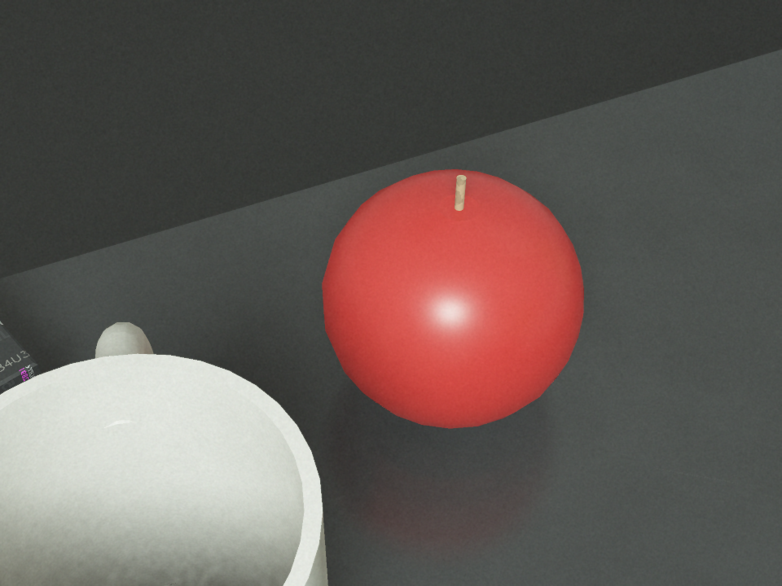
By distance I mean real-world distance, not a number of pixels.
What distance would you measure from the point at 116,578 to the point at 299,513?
71mm

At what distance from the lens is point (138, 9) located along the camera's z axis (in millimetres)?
1848

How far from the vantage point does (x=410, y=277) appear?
258 mm

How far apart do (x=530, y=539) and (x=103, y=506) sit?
0.121 metres

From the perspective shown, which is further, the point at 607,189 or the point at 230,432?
the point at 607,189

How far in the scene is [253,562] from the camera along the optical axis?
0.228 m

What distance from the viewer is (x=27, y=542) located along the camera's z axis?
20.1cm

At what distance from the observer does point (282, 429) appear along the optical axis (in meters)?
0.175

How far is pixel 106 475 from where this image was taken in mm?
206

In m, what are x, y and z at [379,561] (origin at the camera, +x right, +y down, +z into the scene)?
(-0.003, 0.073, 0.271)

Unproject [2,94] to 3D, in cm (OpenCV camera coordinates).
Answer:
(-64.2, -32.8, 165.6)

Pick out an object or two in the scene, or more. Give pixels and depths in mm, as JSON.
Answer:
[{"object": "mug", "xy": [154, 477], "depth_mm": 210}]

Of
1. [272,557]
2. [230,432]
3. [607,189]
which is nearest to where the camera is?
[230,432]

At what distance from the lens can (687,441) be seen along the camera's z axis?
30.0 cm

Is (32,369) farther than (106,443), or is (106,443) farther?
(32,369)

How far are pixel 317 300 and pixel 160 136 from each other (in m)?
1.313

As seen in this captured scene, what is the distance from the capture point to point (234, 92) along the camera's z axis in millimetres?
1668

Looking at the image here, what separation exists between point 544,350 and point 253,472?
0.098 meters
